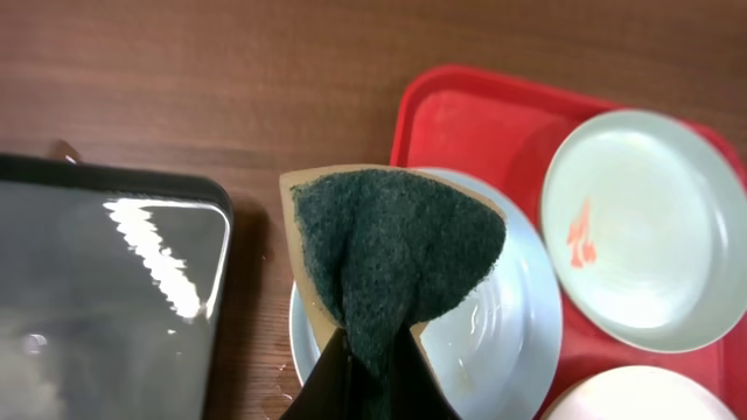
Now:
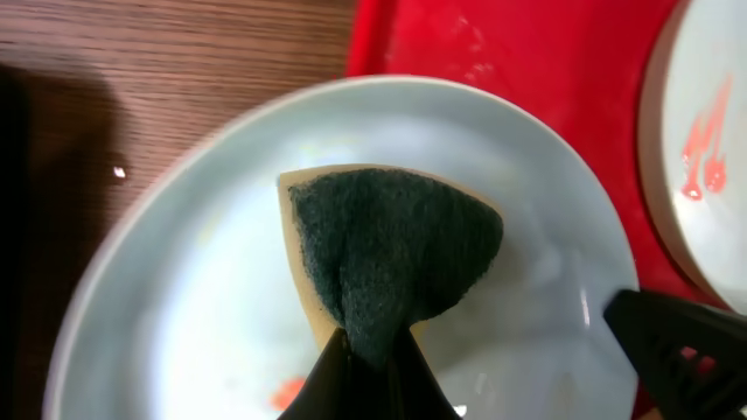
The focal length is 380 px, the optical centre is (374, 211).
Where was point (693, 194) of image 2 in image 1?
[577, 265]
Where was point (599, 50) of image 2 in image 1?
[512, 189]
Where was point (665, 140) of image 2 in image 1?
[553, 235]
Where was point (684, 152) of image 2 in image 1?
[568, 240]
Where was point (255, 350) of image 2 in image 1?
hidden
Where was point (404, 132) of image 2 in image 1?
hidden
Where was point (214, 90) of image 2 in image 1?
hidden
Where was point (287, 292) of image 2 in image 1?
hidden
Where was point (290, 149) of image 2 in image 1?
hidden
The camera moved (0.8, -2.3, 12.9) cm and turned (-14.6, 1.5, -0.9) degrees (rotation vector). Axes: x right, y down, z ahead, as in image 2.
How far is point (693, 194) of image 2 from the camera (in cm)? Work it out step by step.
Match in image 1: (577, 265)
Lens distortion: small
With the camera's turn undone = (577, 265) rotated by (14.6, -1.5, 0.9) degrees = (563, 171)
Shift in x = 563 − 693 = -130 px
Pixels from centre = 563 − 374 = 189 px
Depth = (focal length × move right − pixels from centre × move ahead) / shift = (380 × 0.8 − 189 × 12.9) / (-130) = (304 − 2438.1) / (-130) = -2134.1 / (-130) = 16.4 cm
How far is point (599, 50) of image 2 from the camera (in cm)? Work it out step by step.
Match in image 1: (512, 189)
Lens distortion: small
With the camera's turn undone = (512, 189) rotated by (14.6, -1.5, 0.9) degrees = (508, 91)
Shift in x = 508 − 599 = -91 px
Pixels from centre = 508 − 374 = 134 px
Depth = (focal length × move right − pixels from centre × move ahead) / shift = (380 × 0.8 − 134 × 12.9) / (-91) = (304 − 1728.6) / (-91) = -1424.6 / (-91) = 15.7 cm
